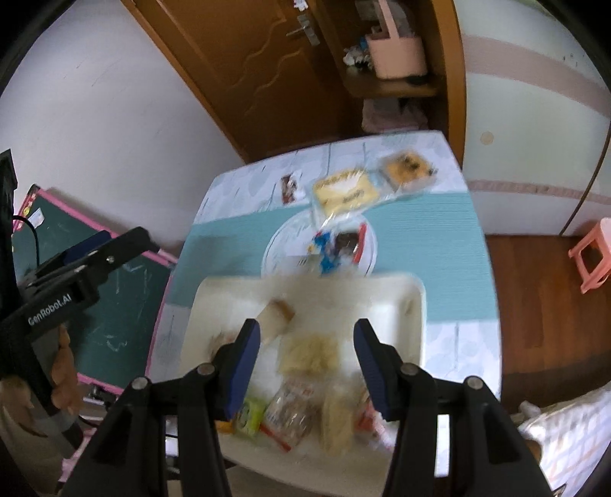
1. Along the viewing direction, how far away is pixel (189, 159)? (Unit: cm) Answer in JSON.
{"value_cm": 111.8}
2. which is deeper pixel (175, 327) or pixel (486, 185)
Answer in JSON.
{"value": "pixel (486, 185)"}
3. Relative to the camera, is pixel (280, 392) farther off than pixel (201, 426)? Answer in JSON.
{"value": true}
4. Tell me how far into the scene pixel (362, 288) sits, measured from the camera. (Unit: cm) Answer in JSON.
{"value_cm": 27.2}
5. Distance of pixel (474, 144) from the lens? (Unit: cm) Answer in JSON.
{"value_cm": 52.0}
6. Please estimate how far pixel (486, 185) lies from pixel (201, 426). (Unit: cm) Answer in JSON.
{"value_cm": 97.5}
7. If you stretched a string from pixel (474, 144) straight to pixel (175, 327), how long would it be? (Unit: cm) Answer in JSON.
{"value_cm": 96.4}
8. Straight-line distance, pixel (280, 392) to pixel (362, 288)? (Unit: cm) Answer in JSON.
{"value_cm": 18.7}
